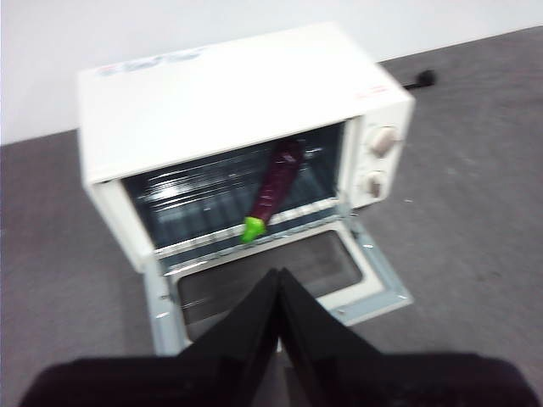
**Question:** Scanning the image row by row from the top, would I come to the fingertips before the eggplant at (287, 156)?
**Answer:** no

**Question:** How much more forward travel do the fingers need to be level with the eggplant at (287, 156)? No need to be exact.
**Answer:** 38 cm

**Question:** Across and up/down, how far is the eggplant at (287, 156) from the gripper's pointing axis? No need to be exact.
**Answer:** 1 cm to the right; 4 cm down

